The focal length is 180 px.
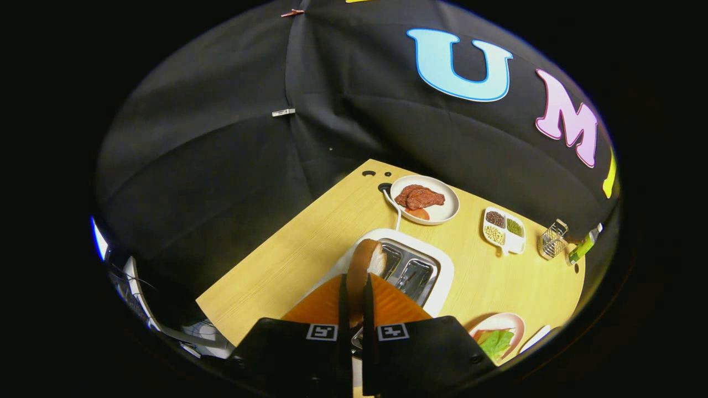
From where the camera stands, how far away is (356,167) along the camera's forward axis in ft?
2.577

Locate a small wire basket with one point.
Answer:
(553, 239)

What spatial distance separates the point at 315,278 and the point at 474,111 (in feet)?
2.137

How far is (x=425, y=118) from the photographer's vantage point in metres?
0.487

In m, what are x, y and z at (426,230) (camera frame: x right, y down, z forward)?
(0.171, 0.070, 0.434)

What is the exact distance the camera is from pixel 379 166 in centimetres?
67.7

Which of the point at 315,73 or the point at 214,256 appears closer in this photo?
the point at 315,73

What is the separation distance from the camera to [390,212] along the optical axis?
48.1 cm

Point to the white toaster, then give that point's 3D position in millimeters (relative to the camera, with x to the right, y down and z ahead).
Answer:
(437, 260), at (88, 69, 181)

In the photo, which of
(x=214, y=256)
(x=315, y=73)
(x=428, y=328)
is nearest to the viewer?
(x=428, y=328)

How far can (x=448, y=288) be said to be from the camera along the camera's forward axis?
0.156 m

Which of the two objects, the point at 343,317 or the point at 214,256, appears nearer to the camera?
the point at 343,317

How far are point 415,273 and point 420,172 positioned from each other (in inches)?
21.65

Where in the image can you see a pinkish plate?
[512,321]

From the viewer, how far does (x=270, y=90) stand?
18.47 inches

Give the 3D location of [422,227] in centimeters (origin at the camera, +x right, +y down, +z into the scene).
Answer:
(16.1, 6.1, 44.2)

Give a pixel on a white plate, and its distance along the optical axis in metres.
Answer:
(448, 213), 0.463 metres

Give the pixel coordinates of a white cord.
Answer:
(395, 206)

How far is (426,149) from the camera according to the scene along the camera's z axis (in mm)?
567

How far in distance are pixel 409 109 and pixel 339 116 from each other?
28.3 cm

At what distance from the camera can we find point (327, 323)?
0.075 m

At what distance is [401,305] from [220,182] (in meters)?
0.673
